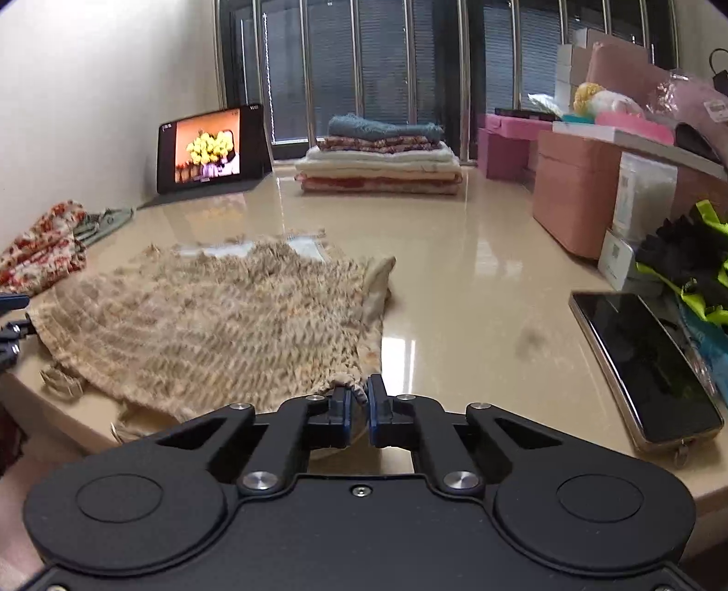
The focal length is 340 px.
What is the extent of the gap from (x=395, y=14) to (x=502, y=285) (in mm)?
823

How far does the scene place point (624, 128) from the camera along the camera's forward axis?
0.798ft

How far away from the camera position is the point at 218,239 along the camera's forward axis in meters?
0.41

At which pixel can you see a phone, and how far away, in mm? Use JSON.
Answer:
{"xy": [651, 366], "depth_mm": 166}

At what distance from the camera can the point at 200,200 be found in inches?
24.22

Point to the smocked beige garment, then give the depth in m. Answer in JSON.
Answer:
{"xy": [204, 320], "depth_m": 0.210}

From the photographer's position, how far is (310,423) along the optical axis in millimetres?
87

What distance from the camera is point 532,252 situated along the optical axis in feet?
1.13

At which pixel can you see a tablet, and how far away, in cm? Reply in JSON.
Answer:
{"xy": [210, 149], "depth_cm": 71.8}

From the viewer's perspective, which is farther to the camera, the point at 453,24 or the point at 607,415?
the point at 453,24

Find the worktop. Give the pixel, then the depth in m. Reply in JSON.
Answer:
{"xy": [457, 255], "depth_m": 0.342}

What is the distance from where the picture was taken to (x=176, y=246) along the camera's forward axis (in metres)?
0.41

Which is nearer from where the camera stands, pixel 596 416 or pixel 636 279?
pixel 596 416

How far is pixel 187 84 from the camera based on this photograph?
0.80 m

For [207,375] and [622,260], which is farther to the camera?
[622,260]

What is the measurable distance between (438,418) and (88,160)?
0.85 metres

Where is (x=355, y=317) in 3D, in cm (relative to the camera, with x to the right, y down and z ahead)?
(-0.5, 1.3, 21.3)

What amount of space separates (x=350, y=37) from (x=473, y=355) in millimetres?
864

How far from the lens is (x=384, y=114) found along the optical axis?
2.672 feet

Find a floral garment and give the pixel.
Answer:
(38, 251)

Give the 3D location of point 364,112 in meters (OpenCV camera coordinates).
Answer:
(0.003, -0.480, 0.806)

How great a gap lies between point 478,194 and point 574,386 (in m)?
0.45
